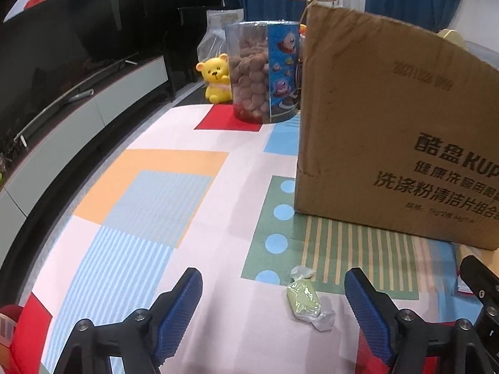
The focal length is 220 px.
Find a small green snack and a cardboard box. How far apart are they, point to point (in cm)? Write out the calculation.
Small green snack: at (300, 292), depth ≈ 13.1 cm
Cardboard box: at (418, 138), depth ≈ 10.1 cm
Gap across the image ≈ 11.3 cm
Depth gap = 13.1 - 10.1 = 3.0 cm
Distance = √(gap across the image² + depth gap²) = √(11.3² + 3.0²) = 11.7 cm
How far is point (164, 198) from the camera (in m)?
0.198
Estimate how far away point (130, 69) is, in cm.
97.4
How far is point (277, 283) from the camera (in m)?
0.145
